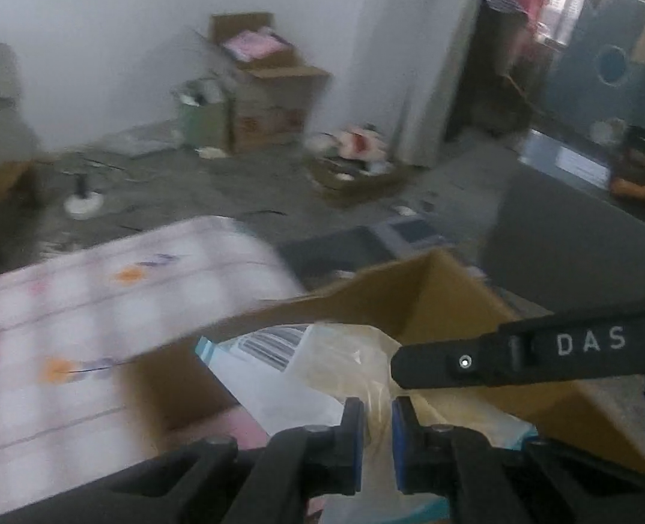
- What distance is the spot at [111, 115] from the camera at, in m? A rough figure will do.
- approx. 1.62 m
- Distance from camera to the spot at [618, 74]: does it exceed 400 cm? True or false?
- false
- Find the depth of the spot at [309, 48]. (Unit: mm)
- approx. 1554 mm
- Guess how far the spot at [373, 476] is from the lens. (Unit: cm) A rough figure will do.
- approx. 13 cm
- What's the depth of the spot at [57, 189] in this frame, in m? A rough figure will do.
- approx. 1.37 m
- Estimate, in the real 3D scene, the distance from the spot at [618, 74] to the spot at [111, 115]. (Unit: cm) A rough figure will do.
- approx. 222 cm
